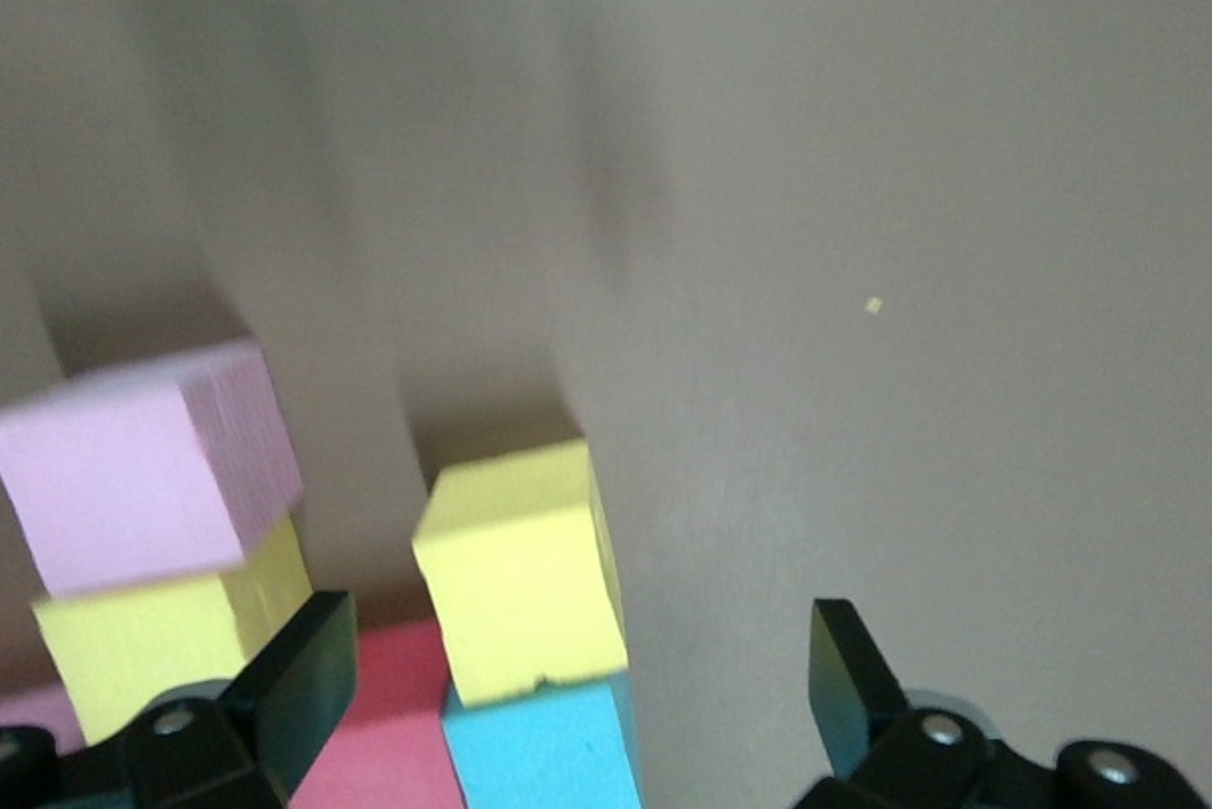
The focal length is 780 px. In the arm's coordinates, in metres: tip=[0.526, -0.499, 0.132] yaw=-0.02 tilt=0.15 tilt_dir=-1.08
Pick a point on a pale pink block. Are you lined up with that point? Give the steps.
Pale pink block: pixel (42, 708)
Going straight down, the gripper lands at: (581, 473)
Offset right in the picture ≈ -0.215 m
Offset up in the picture ≈ -0.103 m
Picture right, in the arm's axes = (cos(yaw), sin(yaw)) = (cos(-0.02), sin(-0.02)) = (1.000, -0.020)
Picture up, in the arm's axes = (-sin(yaw), cos(yaw)) = (0.020, 1.000)
Move = offset right * picture right + offset up * picture up = -0.215 * (1.000, -0.020) + (-0.103) * (0.020, 1.000) = (-0.217, -0.099) m
Goal = tip + move = (0.526, -0.499) + (-0.217, -0.099) = (0.309, -0.598) m
Distance to move = sqrt((-0.217)^2 + (-0.099)^2) = 0.239 m
Lined up (within 0.02 m)? 0.239 >= 0.02, so no
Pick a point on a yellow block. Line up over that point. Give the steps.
Yellow block: pixel (140, 642)
Going straight down, the gripper lands at: (581, 473)
Offset right in the picture ≈ -0.141 m
Offset up in the picture ≈ -0.045 m
Picture right, in the arm's axes = (cos(yaw), sin(yaw)) = (cos(-0.02), sin(-0.02)) = (1.000, -0.020)
Picture up, in the arm's axes = (-sin(yaw), cos(yaw)) = (0.020, 1.000)
Move = offset right * picture right + offset up * picture up = -0.141 * (1.000, -0.020) + (-0.045) * (0.020, 1.000) = (-0.142, -0.042) m
Goal = tip + move = (0.526, -0.499) + (-0.142, -0.042) = (0.384, -0.541) m
Distance to move = sqrt((-0.142)^2 + (-0.042)^2) = 0.148 m
Lined up already (within 0.02 m)? 0.148 >= 0.02, so no
